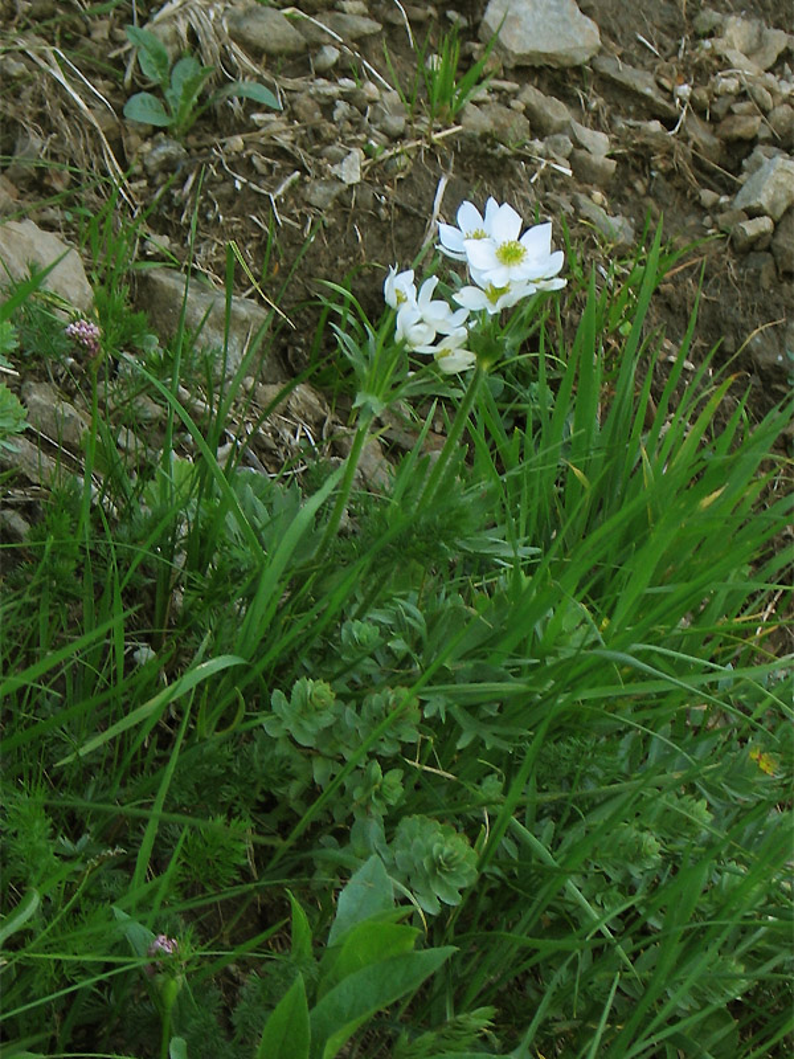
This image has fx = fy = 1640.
[request] the depth at the white flower cluster near column 488, row 274 in inches? No need to be exact.
[reply] The white flower cluster near column 488, row 274 is at a depth of 23 inches.
[request] Which one is more distant from the lens: the white flower near column 514, row 250 or the broad green leaf near column 365, row 951?
[reply] Between the white flower near column 514, row 250 and the broad green leaf near column 365, row 951, the more distant from the lens is the white flower.
[request] For this image, is the camera closer to the green flower stem near column 453, row 437 or not, when compared with the spot at column 90, row 158? (Y/N)
[reply] Y
[request] What's the depth of the green leaf near column 156, row 703 in this frame in inches? No need to be exact.
[reply] The image puts the green leaf near column 156, row 703 at a depth of 21 inches.
[request] Looking at this photo, what's the depth of the spot at column 39, row 878 in inches? No need to be exact.
[reply] The camera depth at the spot at column 39, row 878 is 20 inches.
[request] depth from camera for the spot at column 95, row 187
(in inches) No need to be exact.
[reply] By my estimate, the spot at column 95, row 187 is 32 inches from the camera.
[request] What's the straight distance from the green leaf near column 156, row 703 over to the white flower cluster near column 488, row 274 in inches? No need to be exact.
[reply] Going straight from the green leaf near column 156, row 703 to the white flower cluster near column 488, row 274 covers 7 inches.
[request] how far the green flower stem near column 453, row 437 from the spot at column 95, row 187
(in inches) No need to be exact.
[reply] As the crow flies, the green flower stem near column 453, row 437 to the spot at column 95, row 187 is 12 inches.
